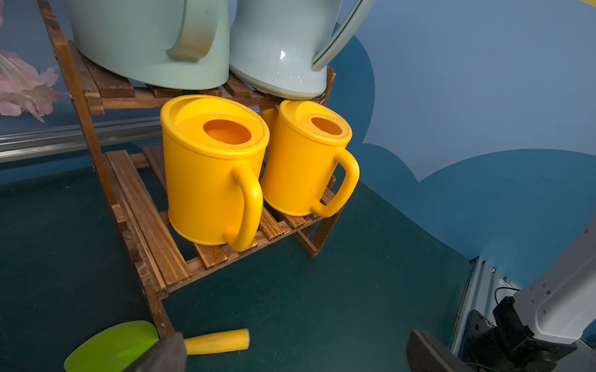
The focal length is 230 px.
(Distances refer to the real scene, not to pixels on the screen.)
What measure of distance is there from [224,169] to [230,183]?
0.046 ft

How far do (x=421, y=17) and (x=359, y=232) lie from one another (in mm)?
480

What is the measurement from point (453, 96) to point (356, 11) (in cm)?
45.8

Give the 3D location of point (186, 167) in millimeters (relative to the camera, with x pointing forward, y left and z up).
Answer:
(183, 88, 13)

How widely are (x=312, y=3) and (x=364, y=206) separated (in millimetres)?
468

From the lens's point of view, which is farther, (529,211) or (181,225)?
(529,211)

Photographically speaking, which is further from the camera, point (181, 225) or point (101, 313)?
point (101, 313)

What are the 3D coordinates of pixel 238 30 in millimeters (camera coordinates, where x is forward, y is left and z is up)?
(251, 63, 153)

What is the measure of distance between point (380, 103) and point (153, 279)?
64.6 cm

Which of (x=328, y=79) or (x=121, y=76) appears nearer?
(x=121, y=76)

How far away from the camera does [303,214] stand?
305 millimetres

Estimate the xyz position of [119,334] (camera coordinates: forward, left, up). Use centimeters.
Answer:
(27.5, 21.8, -17.0)

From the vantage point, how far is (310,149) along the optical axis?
24.8 centimetres

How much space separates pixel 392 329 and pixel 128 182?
1.489ft

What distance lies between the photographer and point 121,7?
6.63 inches

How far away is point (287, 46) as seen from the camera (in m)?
0.24

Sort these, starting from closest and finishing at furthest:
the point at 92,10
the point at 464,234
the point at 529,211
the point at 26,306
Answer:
the point at 92,10 < the point at 26,306 < the point at 529,211 < the point at 464,234

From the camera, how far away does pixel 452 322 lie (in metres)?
0.46

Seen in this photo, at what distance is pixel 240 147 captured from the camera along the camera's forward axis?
183mm

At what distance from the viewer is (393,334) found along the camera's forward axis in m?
0.40

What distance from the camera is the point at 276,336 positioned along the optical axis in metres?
0.34

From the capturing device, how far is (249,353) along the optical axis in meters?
0.31

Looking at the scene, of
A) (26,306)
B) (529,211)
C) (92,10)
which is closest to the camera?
(92,10)
